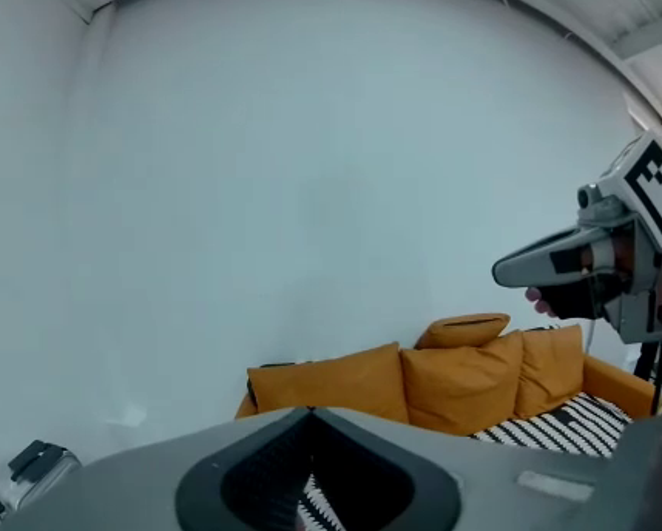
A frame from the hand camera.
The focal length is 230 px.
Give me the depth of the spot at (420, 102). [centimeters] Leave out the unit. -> 90.9
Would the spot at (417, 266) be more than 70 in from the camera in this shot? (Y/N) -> N
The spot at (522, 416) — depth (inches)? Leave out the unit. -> 28.0
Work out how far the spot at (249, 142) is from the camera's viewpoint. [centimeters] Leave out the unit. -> 85.2
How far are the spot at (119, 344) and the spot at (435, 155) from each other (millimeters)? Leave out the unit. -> 1645
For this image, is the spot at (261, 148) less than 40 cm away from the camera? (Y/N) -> N
